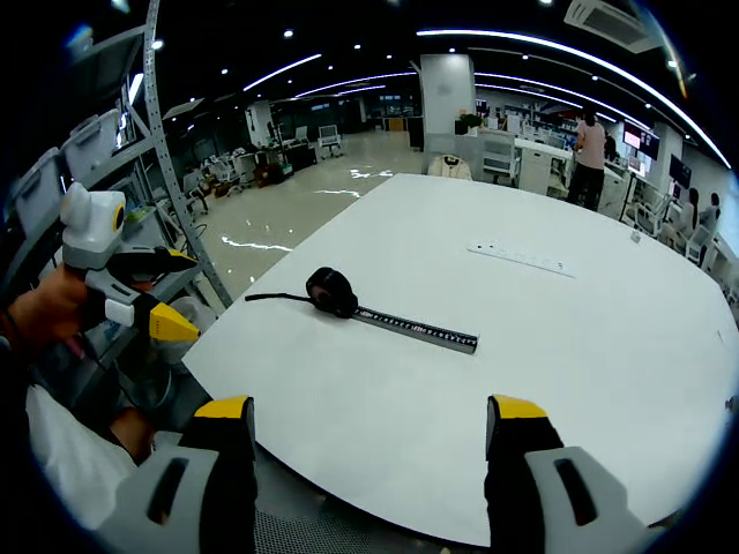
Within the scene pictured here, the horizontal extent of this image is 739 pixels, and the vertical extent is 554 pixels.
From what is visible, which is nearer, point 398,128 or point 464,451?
point 464,451

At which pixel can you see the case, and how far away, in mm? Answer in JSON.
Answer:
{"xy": [334, 290], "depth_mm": 417}

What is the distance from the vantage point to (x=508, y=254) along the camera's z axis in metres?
0.548

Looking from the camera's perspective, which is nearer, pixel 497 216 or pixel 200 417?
pixel 200 417

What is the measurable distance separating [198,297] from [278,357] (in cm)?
134.6

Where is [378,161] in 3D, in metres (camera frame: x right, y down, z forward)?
(0.068, -2.448, 4.406)

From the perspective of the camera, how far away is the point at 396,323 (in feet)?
1.363

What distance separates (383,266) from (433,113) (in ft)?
18.435

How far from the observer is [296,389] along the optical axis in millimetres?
346

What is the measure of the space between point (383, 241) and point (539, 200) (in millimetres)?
730

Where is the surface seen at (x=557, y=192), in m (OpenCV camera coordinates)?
(2.427, -1.234, 2.419)

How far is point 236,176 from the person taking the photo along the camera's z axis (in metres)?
4.199

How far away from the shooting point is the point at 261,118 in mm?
4597

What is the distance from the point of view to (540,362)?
0.323 meters

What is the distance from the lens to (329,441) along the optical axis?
0.280 metres

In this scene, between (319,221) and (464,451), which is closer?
(464,451)

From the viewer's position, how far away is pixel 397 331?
411 millimetres

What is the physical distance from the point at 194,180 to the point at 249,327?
15.312 feet
